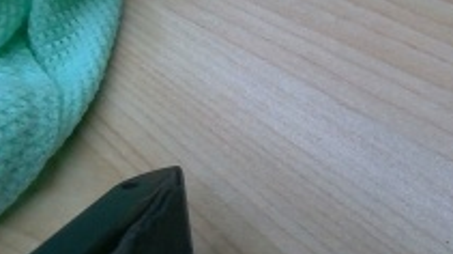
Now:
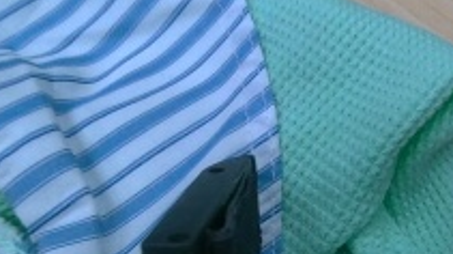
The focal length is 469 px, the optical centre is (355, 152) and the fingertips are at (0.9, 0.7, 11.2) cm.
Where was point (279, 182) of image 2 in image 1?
out of view
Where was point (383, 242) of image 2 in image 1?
[10, 74]
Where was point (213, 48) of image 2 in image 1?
out of view
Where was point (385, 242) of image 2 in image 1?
[13, 74]
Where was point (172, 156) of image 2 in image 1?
out of view
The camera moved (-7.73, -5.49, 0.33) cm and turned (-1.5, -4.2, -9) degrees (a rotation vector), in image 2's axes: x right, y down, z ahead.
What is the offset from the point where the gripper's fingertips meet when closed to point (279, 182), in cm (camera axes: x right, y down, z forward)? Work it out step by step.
In image 1: out of view, so can't triangulate
Depth ~ 10.1 cm
Right of the camera = (x - centre x) * depth / focal length = (279 - 355) * 10.1 / 469 = -1.6 cm
Down from the camera = (y - centre y) * depth / focal length = (182 - 152) * 10.1 / 469 = 0.6 cm
Offset = (right, down, depth) - fingertips = (-1.6, 0.6, 10.1) - (0.9, 0.7, 11.2) = (-2.5, -0.1, -1.1) cm
Between the fingers? maybe
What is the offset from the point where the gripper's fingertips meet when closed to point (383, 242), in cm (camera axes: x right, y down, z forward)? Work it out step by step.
In image 1: (10, 74)
Lens distortion: small
With the camera's turn undone = (10, 74) rotated by (1.5, 4.2, 9) degrees = (75, 17)
Parallax in x = 75 - 383 = -308 px
Pixels from centre = 75 - 355 = -280 px
Depth = (focal length * move right - pixels from centre * move ahead) / parallax = (469 * (-7.73) - (-280) * 0.33) / (-308) = (-3625.37 - (-92.4)) / (-308) = -3532.97 / (-308) = 11.5 cm
Right of the camera = (x - centre x) * depth / focal length = (383 - 355) * 11.5 / 469 = 0.7 cm
Down from the camera = (y - centre y) * depth / focal length = (242 - 152) * 11.5 / 469 = 2.2 cm
Offset = (right, down, depth) - fingertips = (0.7, 2.2, 11.5) - (0.9, 0.7, 11.2) = (-0.2, 1.5, 0.3) cm
Between the fingers? maybe
